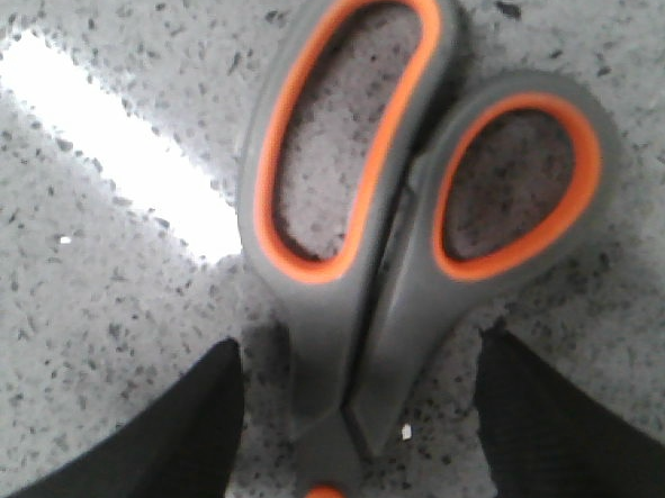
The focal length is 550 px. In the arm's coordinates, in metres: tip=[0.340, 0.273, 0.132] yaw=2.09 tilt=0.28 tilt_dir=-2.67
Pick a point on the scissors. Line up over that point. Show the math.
Scissors: at (364, 340)
Where the gripper would land: (367, 370)
Offset right in the image ≈ -0.001 m
Offset up in the image ≈ 0.006 m
Image right, in the arm's axes = (cos(yaw), sin(yaw)) = (cos(2.09), sin(2.09)) = (-0.496, 0.868)
Image up, in the arm's axes = (-sin(yaw), cos(yaw)) = (-0.868, -0.496)
Move = offset right × image right + offset up × image up = -0.001 × (-0.496, 0.868) + 0.006 × (-0.868, -0.496) = (-0.005, -0.004) m
Target = tip + move = (0.340, 0.273) + (-0.005, -0.004) = (0.335, 0.269) m
Distance to move = √((-0.005)² + (-0.004)²) = 0.006 m
Lined up already (within 0.02 m)? 0.006 < 0.02, so yes
